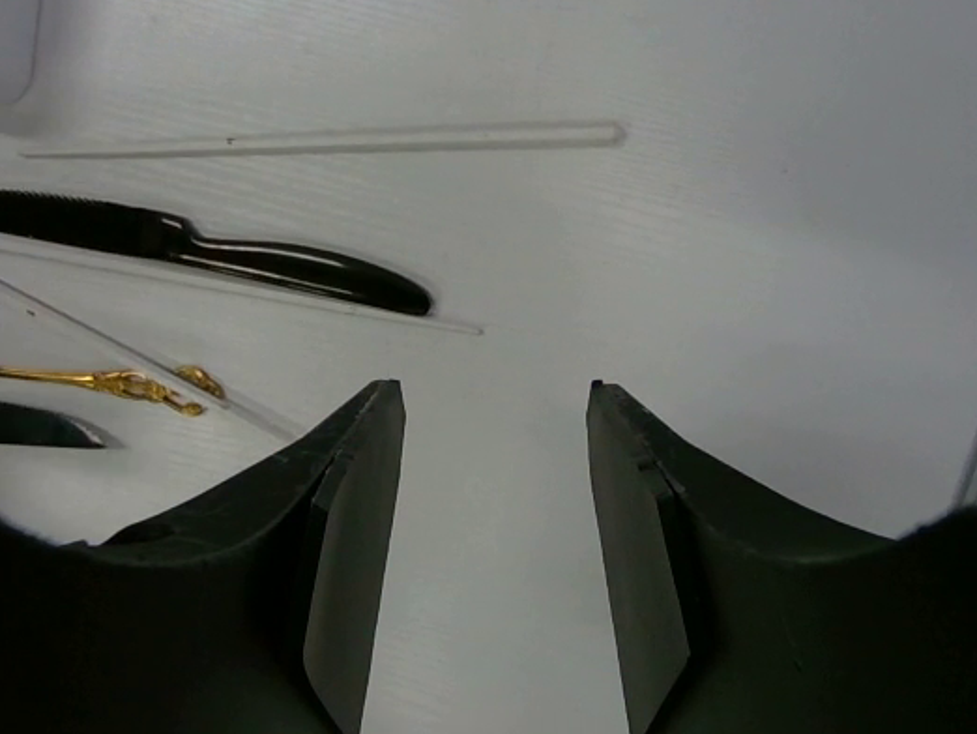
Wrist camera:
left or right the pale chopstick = left
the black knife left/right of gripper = left
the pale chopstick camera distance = 278 mm
